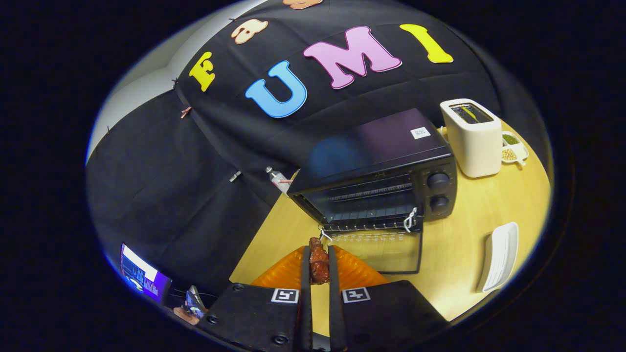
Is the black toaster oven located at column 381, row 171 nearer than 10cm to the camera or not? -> nope
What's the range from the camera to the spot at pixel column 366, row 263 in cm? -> 30.0cm
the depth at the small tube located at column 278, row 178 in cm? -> 68.1cm
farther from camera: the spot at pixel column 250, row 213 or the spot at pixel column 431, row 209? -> the spot at pixel column 250, row 213
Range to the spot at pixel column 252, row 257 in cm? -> 54.5cm
